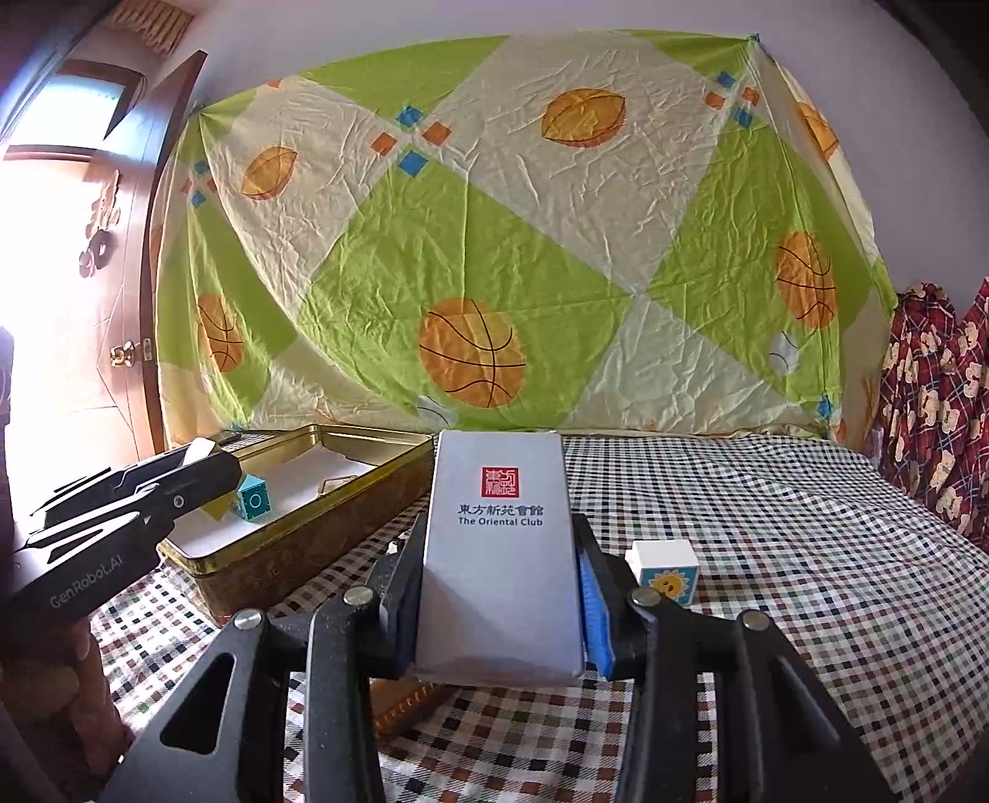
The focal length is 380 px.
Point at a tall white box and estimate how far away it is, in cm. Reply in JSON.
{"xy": [499, 600], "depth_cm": 8.7}
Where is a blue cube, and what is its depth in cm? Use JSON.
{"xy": [252, 503], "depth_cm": 29.7}
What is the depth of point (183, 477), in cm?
11.4
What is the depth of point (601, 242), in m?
0.47
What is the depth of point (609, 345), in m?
0.51
